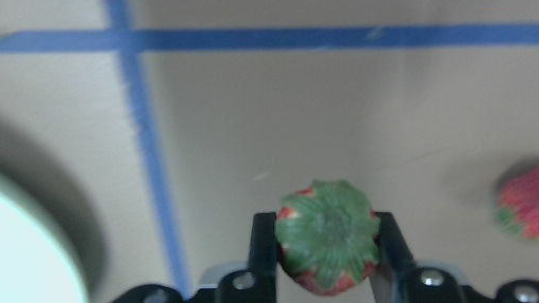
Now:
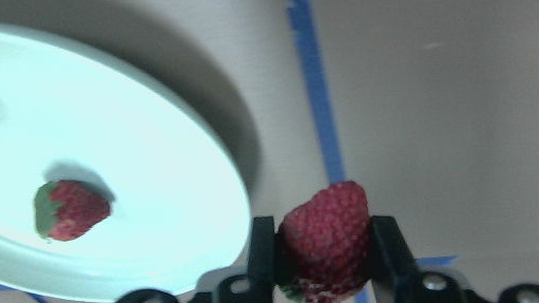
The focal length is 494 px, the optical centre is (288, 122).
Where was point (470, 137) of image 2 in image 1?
hidden
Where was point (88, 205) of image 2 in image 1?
out of view
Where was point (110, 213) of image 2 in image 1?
out of view
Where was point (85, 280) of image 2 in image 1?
out of view
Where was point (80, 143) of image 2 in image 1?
out of view
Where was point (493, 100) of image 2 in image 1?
hidden
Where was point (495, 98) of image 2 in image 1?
hidden
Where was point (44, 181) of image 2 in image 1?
out of view
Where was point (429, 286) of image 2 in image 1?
on the gripper
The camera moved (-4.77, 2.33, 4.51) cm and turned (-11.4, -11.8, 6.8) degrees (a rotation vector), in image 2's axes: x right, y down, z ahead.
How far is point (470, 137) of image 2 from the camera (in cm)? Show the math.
Same point in image 1: hidden, so can't triangulate
Depth by eye ≈ 23.2 cm
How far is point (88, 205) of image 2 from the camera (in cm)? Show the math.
Same point in image 1: out of view, so can't triangulate
Depth by eye ≈ 25.5 cm
